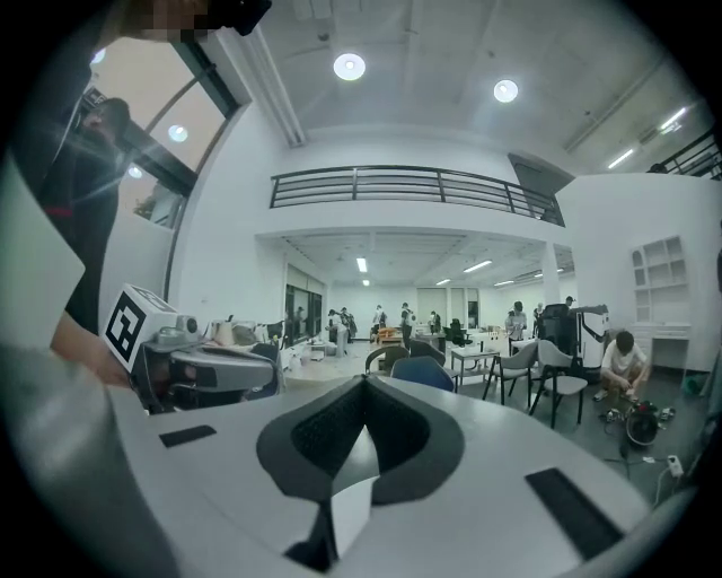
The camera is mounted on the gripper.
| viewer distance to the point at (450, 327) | 247.1in |
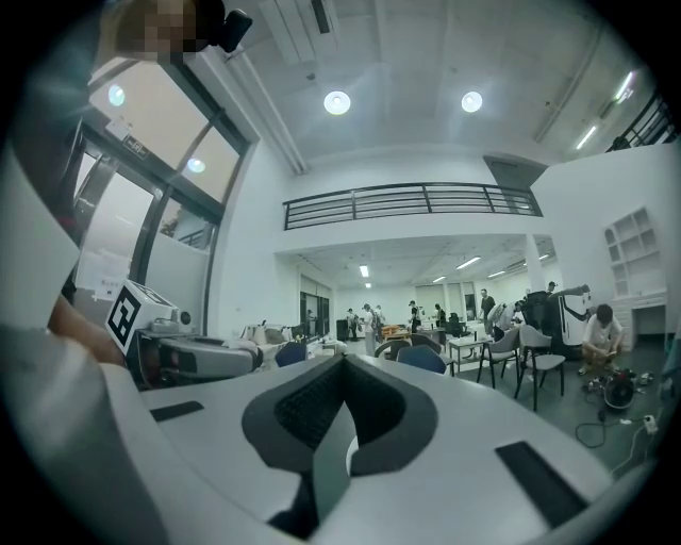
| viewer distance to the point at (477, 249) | 166.5in |
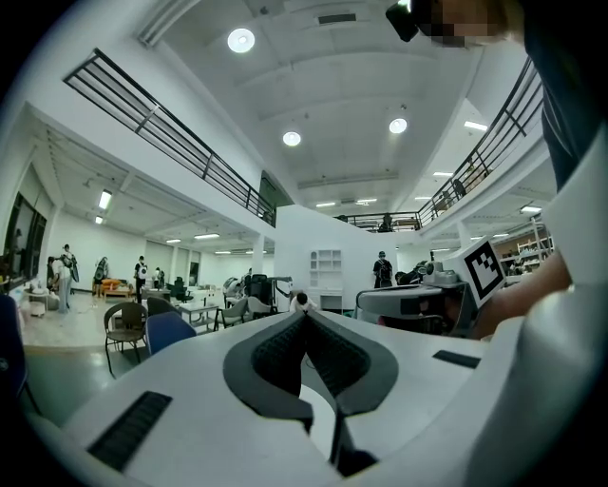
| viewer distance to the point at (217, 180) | 127.4in |
